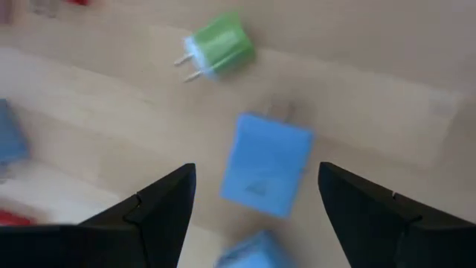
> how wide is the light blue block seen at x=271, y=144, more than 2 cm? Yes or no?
Yes.
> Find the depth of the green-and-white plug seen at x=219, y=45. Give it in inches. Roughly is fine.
5 in.
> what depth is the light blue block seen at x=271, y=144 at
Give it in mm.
140 mm.
